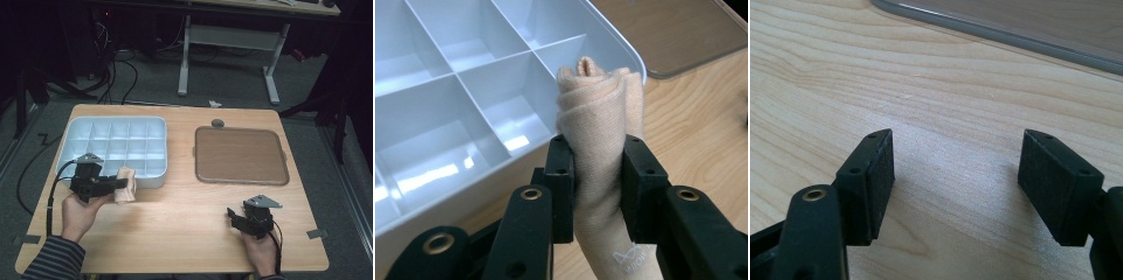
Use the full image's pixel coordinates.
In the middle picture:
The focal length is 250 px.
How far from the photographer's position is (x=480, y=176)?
0.382 feet

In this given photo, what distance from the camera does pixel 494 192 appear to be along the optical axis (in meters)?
0.17

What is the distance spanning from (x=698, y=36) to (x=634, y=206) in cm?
41.7

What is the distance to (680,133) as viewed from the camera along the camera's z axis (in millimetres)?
280

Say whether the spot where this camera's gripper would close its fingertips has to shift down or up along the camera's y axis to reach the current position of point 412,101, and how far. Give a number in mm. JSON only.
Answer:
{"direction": "up", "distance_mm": 32}

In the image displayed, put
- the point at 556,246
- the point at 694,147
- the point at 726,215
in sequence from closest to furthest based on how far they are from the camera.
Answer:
the point at 556,246, the point at 726,215, the point at 694,147

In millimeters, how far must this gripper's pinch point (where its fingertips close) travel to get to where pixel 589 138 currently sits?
31

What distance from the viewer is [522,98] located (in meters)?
0.24

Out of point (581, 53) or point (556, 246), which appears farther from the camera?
point (581, 53)

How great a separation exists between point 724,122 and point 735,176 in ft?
0.24

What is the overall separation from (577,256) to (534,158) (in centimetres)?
9.1

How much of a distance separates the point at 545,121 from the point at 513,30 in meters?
0.08

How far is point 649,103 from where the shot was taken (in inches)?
11.39

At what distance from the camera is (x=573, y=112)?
81 millimetres

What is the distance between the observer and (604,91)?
0.08m

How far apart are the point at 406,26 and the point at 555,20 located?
5.01 inches

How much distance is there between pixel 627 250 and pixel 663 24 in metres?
0.38

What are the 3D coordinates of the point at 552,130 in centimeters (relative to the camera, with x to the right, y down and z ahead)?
(-0.8, -0.9, 22.4)

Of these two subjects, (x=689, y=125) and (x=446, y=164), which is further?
(x=689, y=125)

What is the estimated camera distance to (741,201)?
257 mm

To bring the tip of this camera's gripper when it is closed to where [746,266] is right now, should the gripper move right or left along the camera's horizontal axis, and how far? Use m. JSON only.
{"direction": "right", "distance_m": 0.020}

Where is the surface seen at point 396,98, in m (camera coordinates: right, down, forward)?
(-0.098, -0.025, 0.153)

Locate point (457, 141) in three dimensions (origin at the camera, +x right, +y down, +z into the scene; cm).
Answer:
(-8.1, 0.1, 20.0)

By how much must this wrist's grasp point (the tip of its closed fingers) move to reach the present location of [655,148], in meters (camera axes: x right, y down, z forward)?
(0.084, 0.001, 0.146)

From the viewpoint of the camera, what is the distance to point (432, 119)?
0.19m

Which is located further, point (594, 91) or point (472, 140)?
point (472, 140)

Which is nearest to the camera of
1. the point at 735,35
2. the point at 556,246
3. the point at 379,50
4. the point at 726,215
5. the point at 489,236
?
the point at 489,236
